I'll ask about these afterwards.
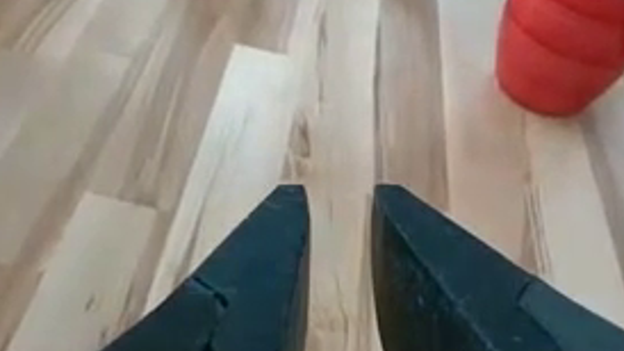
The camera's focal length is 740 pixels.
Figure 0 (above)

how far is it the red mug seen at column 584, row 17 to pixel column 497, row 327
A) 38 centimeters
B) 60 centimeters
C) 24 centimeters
A

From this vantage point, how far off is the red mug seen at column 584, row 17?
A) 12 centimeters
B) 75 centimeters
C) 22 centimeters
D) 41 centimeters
D

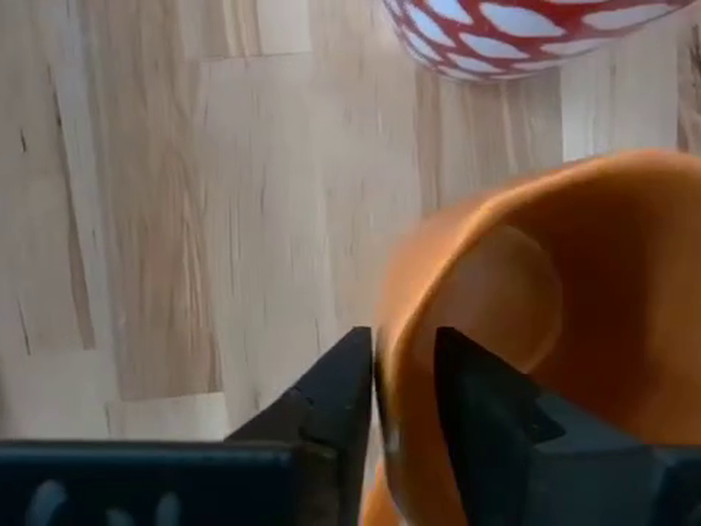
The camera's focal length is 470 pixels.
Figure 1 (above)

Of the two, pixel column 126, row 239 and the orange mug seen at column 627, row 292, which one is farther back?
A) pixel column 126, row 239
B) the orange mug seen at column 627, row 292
A

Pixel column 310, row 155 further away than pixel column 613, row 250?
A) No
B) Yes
B

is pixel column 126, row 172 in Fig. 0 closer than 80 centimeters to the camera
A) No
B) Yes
B

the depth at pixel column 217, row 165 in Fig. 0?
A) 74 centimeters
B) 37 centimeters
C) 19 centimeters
B

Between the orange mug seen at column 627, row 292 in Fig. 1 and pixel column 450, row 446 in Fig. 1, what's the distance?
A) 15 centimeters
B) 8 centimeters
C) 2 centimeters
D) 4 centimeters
B

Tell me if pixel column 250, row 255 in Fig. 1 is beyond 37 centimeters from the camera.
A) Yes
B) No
B

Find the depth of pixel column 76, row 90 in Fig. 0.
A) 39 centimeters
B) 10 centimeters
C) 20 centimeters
A

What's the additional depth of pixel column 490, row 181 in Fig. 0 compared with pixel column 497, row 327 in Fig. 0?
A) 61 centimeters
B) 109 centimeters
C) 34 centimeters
C

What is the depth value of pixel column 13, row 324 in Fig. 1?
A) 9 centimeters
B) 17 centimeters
B

